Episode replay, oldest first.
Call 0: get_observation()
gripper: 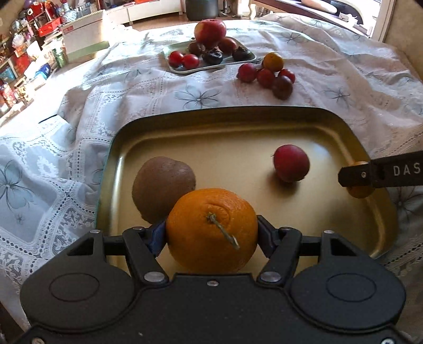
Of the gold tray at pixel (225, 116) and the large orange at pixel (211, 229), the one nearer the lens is the large orange.
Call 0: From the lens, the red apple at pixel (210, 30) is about 0.350 m away.
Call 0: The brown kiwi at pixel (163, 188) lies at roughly 0.165 m from the camera.
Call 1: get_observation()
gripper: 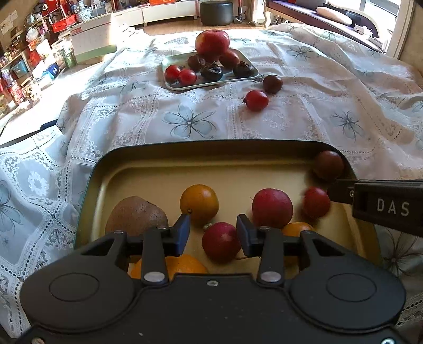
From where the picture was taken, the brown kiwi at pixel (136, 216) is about 0.159 m away.
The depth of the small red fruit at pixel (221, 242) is 0.155 m.
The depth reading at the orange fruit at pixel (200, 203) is 0.177 m.
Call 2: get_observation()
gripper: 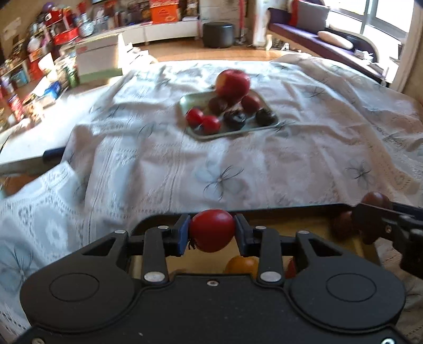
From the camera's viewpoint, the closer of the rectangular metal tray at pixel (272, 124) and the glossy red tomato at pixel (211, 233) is the glossy red tomato.
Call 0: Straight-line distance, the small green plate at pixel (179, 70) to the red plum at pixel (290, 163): 0.286 m.
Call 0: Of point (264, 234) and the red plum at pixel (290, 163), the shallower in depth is point (264, 234).
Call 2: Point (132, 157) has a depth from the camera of 0.322 m.
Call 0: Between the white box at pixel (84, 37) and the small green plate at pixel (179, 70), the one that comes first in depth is the small green plate.
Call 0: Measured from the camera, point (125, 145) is 0.229 m away.
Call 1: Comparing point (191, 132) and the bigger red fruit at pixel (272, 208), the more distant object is point (191, 132).
